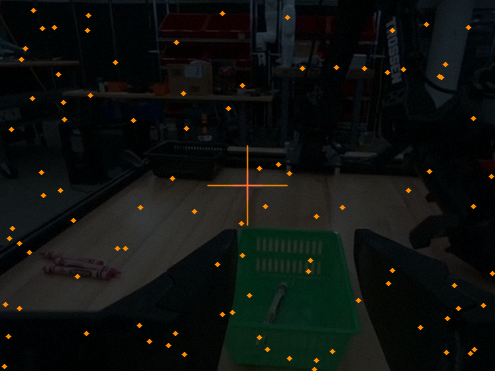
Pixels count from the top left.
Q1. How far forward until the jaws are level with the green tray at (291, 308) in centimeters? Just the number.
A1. 18.4

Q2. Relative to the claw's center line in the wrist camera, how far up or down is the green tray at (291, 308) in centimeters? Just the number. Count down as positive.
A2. +17.8

